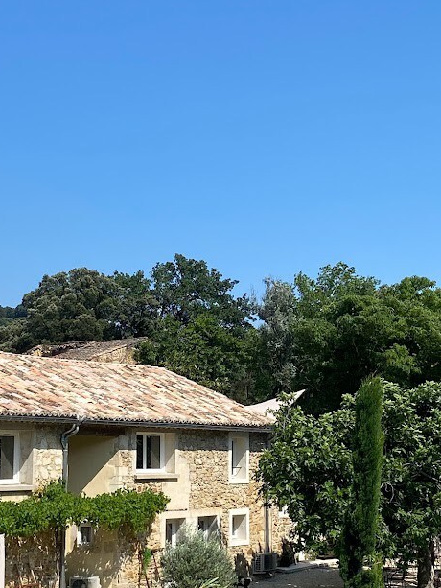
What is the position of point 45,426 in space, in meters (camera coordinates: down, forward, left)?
(3.18, 21.44, 4.20)

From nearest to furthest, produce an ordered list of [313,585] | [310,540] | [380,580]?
[380,580]
[310,540]
[313,585]

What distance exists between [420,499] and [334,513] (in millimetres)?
2295

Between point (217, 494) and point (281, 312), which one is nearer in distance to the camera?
point (217, 494)

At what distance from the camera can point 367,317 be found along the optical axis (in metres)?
27.2

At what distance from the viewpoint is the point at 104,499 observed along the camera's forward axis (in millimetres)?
22305

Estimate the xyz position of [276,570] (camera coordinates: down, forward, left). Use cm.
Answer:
(908, 2915, -184)

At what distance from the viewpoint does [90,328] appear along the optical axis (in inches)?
2851

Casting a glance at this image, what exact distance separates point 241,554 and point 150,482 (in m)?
5.05

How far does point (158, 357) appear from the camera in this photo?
51020 millimetres

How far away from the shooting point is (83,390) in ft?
80.4

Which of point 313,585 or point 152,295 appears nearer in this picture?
point 313,585

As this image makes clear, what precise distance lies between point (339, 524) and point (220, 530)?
20.3 ft

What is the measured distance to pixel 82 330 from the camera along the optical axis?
7236 cm

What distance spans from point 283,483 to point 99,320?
52.9 m

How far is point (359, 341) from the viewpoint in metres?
27.7

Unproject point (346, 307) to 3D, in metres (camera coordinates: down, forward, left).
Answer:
(0.44, 28.88, -4.10)

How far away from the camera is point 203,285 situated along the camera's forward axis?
79.2 m

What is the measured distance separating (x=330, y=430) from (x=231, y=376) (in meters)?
33.8

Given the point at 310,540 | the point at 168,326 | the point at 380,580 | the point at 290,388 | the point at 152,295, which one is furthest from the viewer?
the point at 152,295

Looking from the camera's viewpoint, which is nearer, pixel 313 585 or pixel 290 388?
pixel 313 585

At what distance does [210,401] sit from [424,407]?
7264 millimetres

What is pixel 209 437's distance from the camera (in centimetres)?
2662
